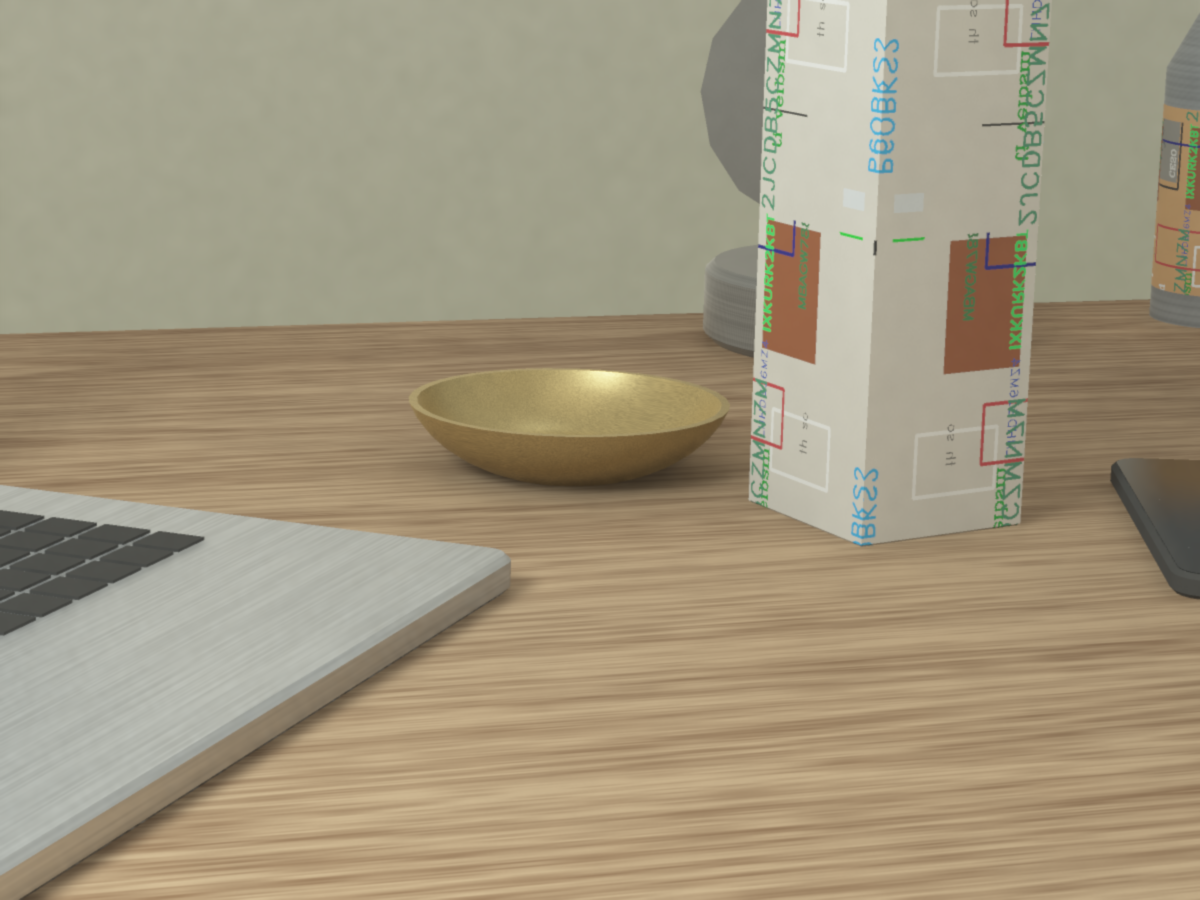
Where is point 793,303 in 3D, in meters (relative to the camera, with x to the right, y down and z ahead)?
(0.065, -0.049, 0.942)

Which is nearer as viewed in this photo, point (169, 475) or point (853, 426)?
point (853, 426)

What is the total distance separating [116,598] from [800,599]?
20.7cm

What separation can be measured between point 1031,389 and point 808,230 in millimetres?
272

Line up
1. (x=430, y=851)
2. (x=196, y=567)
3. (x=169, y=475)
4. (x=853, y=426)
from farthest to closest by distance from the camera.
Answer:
(x=169, y=475) > (x=853, y=426) > (x=196, y=567) > (x=430, y=851)

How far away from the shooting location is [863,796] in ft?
2.277

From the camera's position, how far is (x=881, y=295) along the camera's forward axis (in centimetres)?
90.5

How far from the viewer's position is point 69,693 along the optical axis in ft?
2.358

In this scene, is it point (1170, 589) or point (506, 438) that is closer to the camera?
point (1170, 589)

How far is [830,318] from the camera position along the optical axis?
0.925 m

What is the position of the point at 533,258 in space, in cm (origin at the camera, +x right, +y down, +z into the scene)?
(-9.2, -26.4, 389.7)

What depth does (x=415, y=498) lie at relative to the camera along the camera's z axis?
0.971 meters

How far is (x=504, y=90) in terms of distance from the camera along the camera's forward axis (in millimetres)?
3820

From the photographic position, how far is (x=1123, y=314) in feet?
4.430

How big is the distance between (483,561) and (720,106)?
0.418 meters

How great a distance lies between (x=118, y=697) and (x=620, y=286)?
128.94 inches

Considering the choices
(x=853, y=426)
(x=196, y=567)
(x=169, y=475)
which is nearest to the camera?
(x=196, y=567)

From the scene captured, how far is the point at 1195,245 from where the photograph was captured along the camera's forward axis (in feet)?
4.309

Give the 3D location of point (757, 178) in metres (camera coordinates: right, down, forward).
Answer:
(0.068, -0.117, 1.214)

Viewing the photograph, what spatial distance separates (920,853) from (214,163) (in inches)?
120.83

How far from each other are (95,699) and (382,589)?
12.4 centimetres

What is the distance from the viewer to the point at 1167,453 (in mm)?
1066

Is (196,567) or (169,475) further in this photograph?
(169,475)
